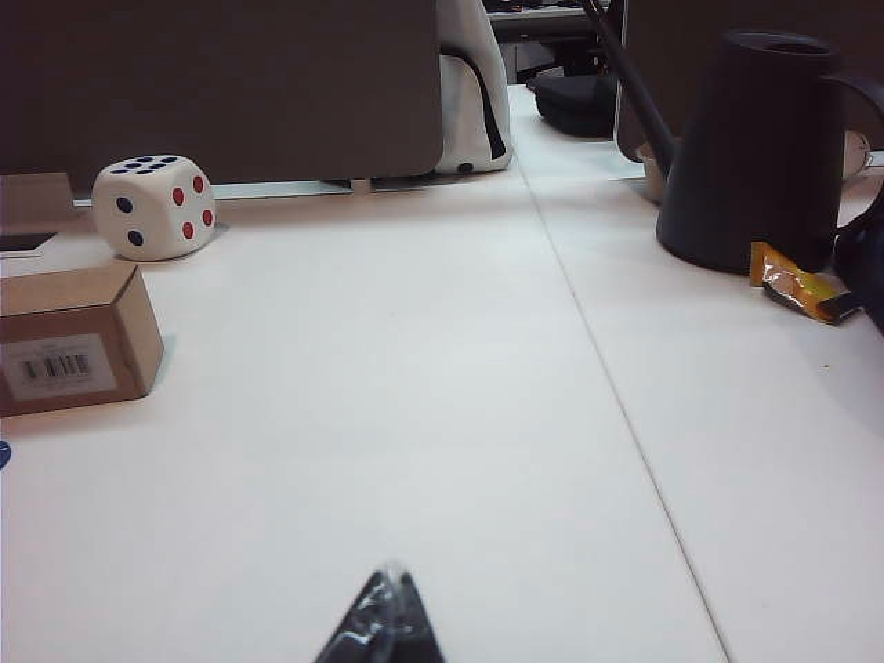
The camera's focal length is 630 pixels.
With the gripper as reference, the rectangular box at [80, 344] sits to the left.
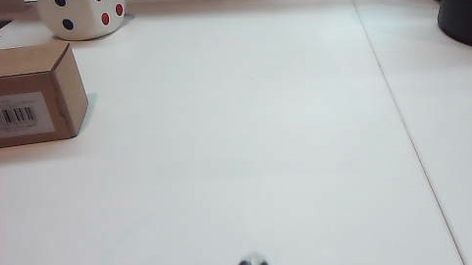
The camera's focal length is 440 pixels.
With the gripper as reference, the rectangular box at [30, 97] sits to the left.
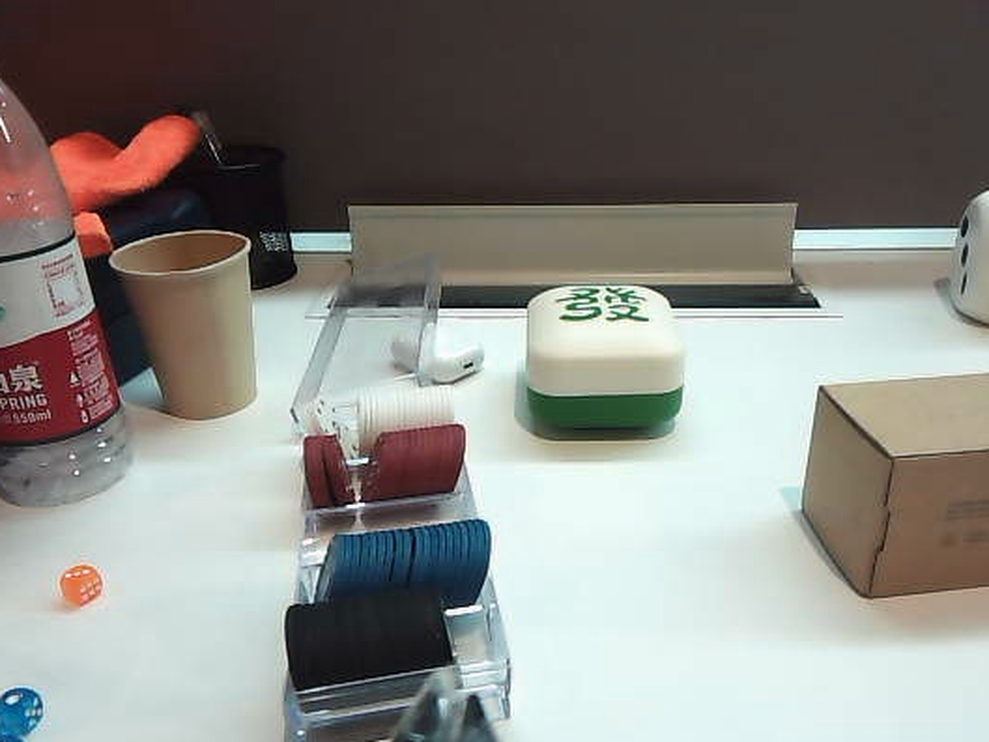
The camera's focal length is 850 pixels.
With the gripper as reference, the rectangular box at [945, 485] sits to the right.
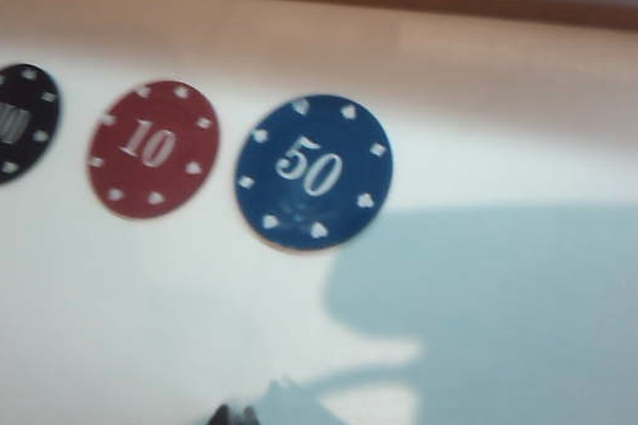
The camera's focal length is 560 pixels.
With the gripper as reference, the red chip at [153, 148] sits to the left.
